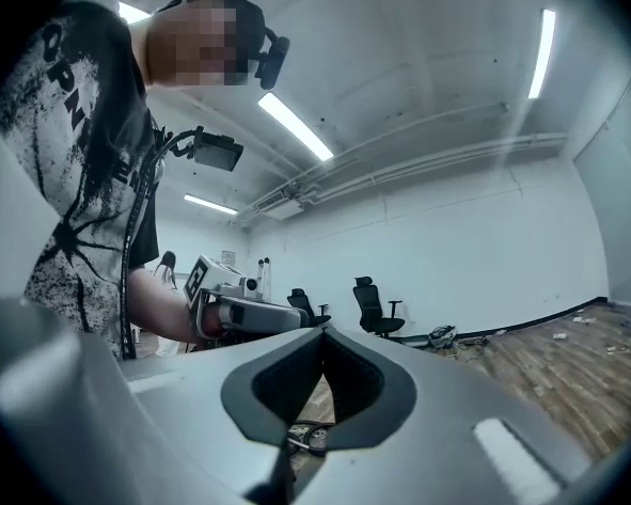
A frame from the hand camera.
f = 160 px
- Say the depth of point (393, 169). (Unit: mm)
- Roughly 2190 mm from the viewpoint.
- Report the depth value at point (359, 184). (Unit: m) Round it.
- Roughly 2.65 m.
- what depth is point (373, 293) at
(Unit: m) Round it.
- It's about 2.53 m away.
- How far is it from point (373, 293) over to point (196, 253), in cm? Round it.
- Best guess: 452 cm.
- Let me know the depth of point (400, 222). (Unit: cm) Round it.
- 257 cm.
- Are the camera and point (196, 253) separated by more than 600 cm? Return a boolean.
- False
